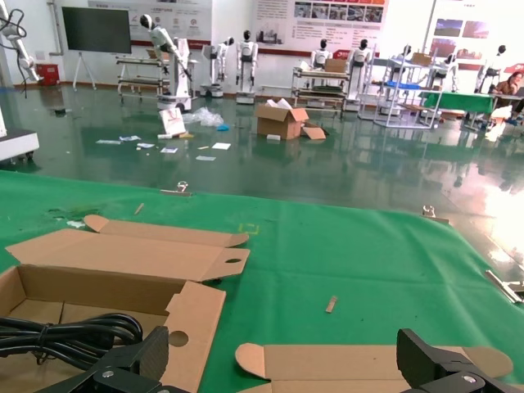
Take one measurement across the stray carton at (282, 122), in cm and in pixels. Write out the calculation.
True span: about 56.8 cm
Opposite edges: (258, 120), (301, 124)
Span in the image = sqrt((301 - 258)^2 + (124 - 120)^2) = 43 px
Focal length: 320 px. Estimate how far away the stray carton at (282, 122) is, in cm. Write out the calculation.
Depth = focal length * true span / span in the image = 320 * 56.8 / 43 = 422.7 cm
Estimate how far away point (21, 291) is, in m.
0.402
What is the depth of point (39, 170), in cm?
274.4
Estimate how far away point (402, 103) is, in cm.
513.0
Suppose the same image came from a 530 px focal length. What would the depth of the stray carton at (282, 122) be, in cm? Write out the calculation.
Depth = focal length * true span / span in the image = 530 * 56.8 / 43 = 700.1 cm
